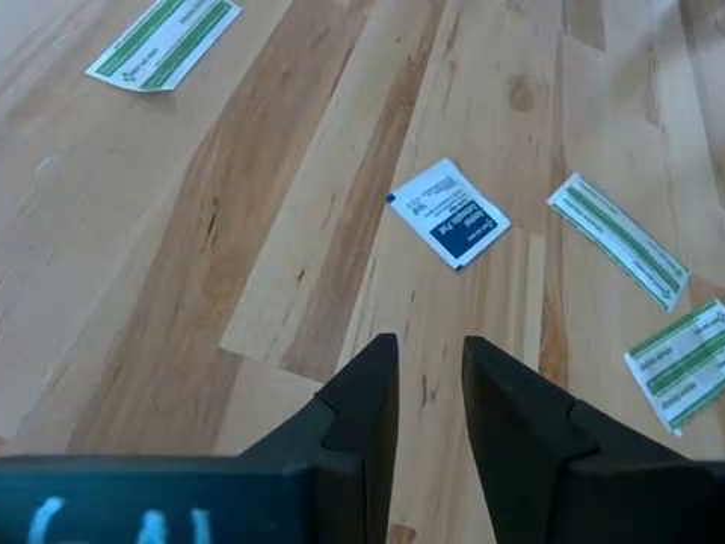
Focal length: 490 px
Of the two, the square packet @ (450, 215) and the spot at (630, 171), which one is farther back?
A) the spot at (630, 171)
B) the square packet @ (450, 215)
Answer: A) the spot at (630, 171)
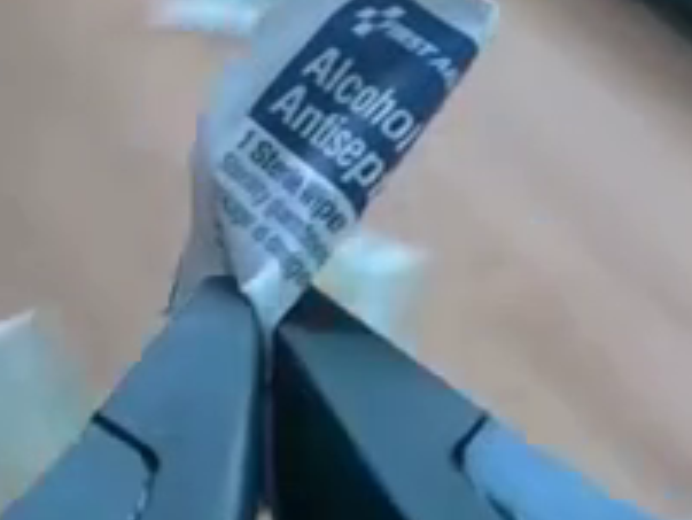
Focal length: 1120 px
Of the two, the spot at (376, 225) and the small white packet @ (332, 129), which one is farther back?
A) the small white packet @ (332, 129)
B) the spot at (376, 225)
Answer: B) the spot at (376, 225)
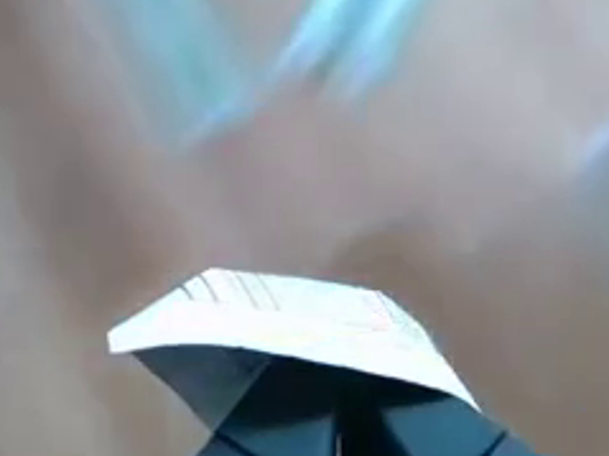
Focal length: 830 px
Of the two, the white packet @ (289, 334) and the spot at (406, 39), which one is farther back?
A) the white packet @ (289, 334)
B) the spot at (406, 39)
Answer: B) the spot at (406, 39)
